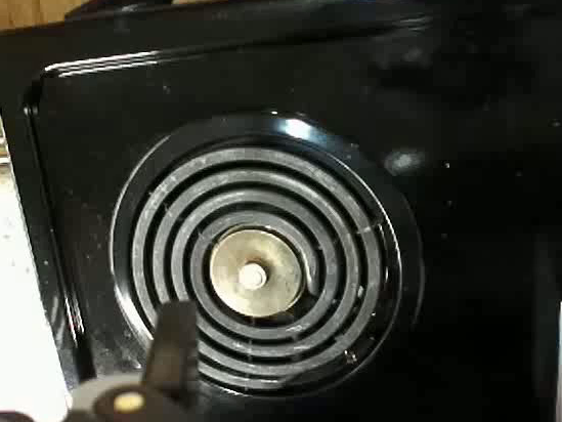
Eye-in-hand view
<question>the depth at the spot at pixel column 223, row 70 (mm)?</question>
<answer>Around 413 mm</answer>
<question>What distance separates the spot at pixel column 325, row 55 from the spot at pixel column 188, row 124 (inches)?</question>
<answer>Around 3.4 in</answer>
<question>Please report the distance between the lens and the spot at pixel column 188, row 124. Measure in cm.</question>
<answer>Around 42.5 cm</answer>
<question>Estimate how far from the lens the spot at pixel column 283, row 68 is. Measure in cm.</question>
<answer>Around 40.7 cm</answer>
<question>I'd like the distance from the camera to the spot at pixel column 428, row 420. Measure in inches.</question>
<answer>Around 17.5 in</answer>
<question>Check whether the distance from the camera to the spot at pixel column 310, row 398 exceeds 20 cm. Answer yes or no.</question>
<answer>Yes</answer>
